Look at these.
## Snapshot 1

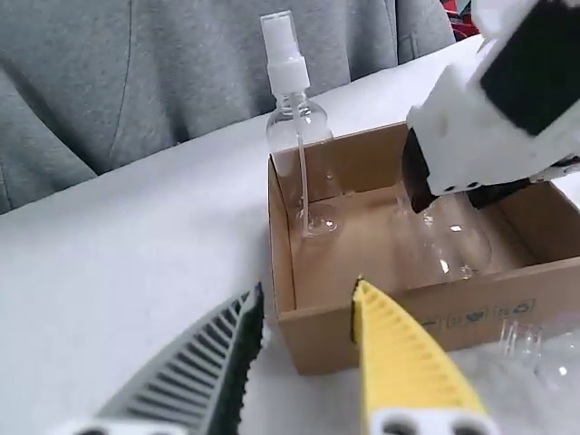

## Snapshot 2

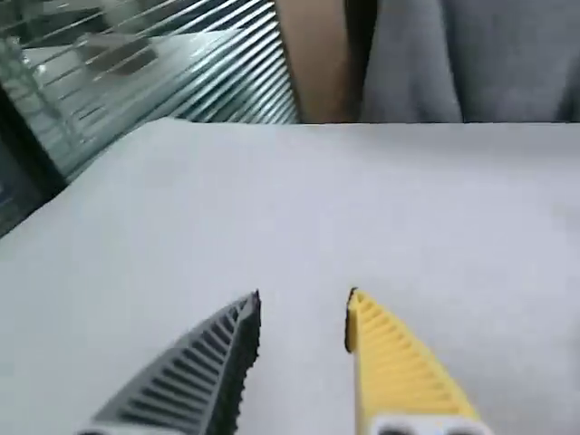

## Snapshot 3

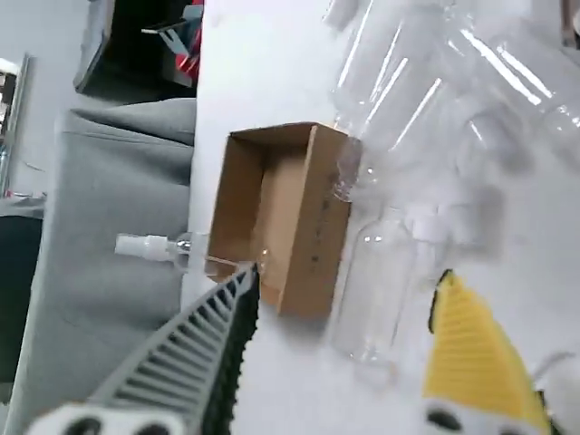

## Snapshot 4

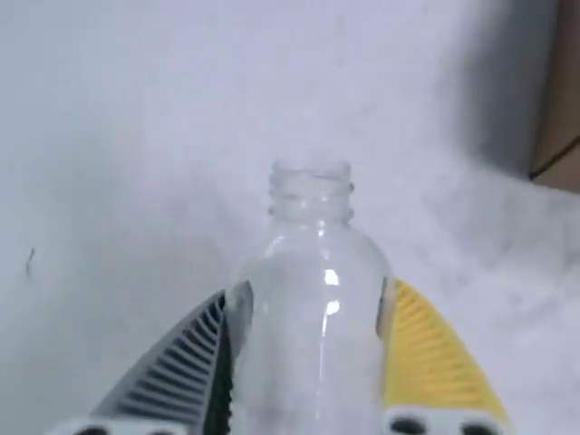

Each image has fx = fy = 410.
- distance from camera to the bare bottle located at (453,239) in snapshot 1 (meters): 0.272
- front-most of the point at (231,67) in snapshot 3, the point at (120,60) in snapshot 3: point at (231,67) in snapshot 3
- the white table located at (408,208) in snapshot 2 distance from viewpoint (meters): 0.359
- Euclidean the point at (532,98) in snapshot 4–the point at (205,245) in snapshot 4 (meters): 0.173
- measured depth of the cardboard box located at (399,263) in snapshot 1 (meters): 0.269
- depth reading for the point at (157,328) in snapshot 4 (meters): 0.192
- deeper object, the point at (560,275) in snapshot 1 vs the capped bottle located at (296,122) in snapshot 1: capped bottle located at (296,122) in snapshot 1
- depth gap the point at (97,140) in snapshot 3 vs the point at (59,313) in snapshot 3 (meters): 0.104
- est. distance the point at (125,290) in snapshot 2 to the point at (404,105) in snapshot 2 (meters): 0.356
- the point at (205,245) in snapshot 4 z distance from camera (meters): 0.199
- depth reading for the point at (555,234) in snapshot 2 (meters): 0.307
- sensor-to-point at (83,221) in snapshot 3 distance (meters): 0.546
